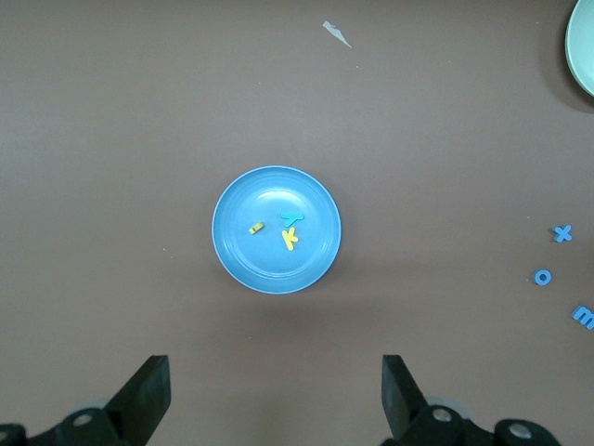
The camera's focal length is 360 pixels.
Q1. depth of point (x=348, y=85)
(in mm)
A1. 545

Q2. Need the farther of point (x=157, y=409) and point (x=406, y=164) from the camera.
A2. point (x=406, y=164)

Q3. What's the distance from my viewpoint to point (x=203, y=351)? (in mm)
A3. 598

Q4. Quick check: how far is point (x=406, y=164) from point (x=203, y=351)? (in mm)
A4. 447

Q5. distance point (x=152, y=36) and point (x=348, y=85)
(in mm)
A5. 309

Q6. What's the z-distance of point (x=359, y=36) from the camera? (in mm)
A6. 536

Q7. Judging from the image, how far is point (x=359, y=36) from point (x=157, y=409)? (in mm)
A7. 554

